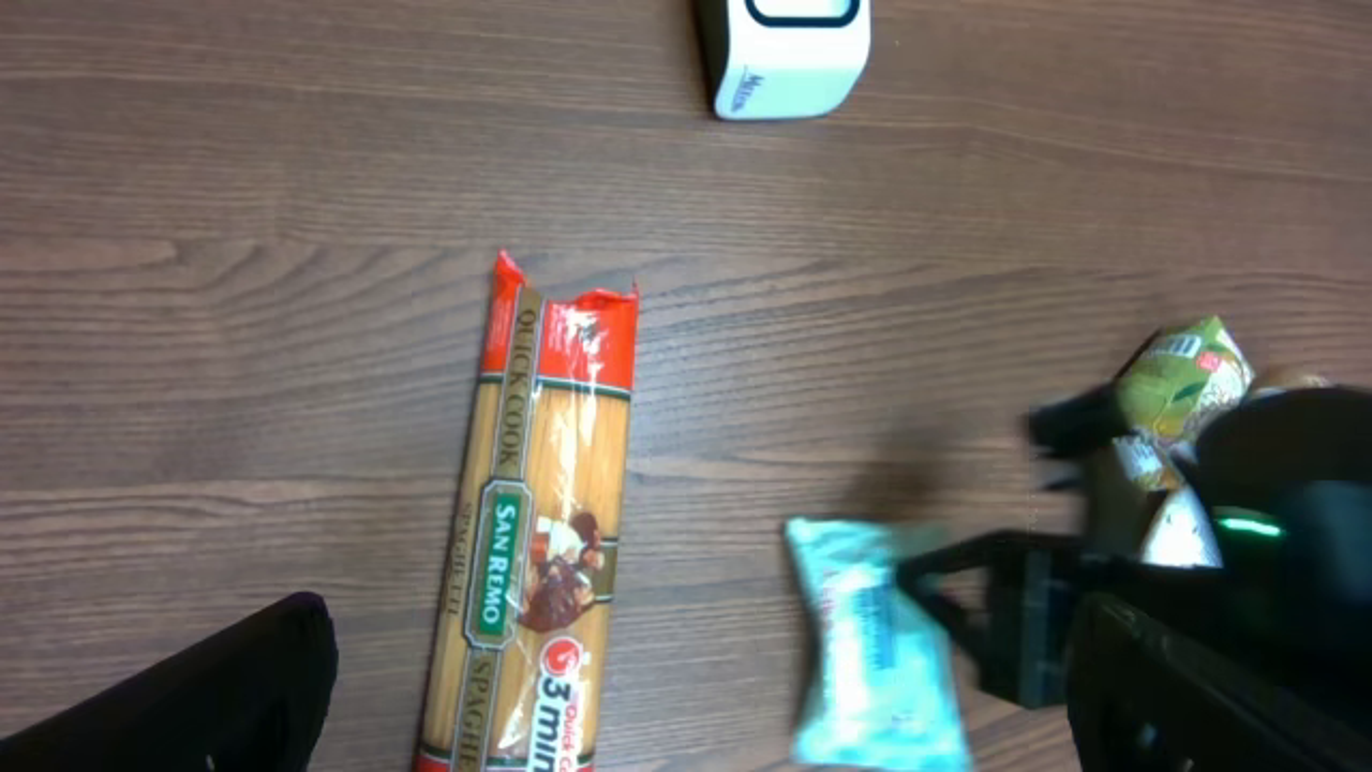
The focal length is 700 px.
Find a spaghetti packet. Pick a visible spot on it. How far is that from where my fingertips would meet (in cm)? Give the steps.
Where the fingertips would meet: pixel (682, 634), depth ≈ 9.5 cm
Spaghetti packet: pixel (517, 674), depth ≈ 32.8 cm
Forward = object depth - fingertip depth = 32.8 - 9.5 = 23.3 cm
Right of the fingertips ≈ -8.0 cm
Down from the fingertips ≈ 10.2 cm
Distance = √(forward² + right² + down²) = √(23.3² + (-8.0)² + 10.2²) = 26.7 cm
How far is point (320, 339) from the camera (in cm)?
36.2
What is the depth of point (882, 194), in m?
0.465
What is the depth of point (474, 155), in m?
0.399
